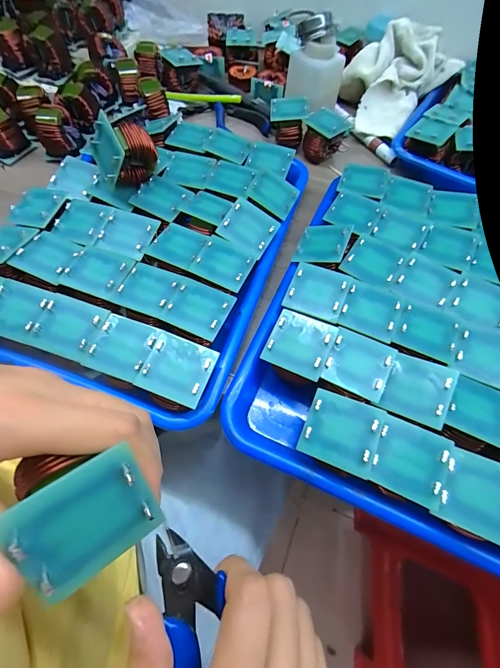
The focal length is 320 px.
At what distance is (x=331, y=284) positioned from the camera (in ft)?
0.87

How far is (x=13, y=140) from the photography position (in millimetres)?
388

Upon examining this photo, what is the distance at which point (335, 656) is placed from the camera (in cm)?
76.2

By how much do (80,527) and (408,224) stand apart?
0.34 metres

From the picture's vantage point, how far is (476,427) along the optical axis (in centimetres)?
21.5

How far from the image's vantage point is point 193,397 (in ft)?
0.72

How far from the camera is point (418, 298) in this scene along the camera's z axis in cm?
26.8

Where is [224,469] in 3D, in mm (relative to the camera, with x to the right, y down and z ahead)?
(-26, 141, 330)

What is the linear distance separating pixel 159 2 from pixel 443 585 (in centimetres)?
146.5

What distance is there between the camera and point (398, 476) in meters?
0.20

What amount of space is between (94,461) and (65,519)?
0.02 metres

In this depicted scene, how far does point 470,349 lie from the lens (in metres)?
0.25

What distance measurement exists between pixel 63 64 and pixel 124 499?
568 millimetres

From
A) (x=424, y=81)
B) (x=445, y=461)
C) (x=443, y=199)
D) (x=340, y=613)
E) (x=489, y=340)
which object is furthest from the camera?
(x=340, y=613)

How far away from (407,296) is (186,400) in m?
0.20

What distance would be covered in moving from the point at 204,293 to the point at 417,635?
113.2 cm

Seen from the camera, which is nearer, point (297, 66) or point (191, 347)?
point (191, 347)

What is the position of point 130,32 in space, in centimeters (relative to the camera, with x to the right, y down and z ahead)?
(-19.3, -48.5, 51.0)

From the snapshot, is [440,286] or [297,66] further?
[297,66]

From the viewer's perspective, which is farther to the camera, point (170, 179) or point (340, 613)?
point (340, 613)

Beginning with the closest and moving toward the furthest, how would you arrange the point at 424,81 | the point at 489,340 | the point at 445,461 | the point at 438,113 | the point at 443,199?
the point at 445,461, the point at 489,340, the point at 443,199, the point at 438,113, the point at 424,81

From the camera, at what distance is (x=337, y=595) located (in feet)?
2.77

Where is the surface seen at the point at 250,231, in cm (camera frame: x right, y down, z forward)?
(0.1, -9.6, 29.5)
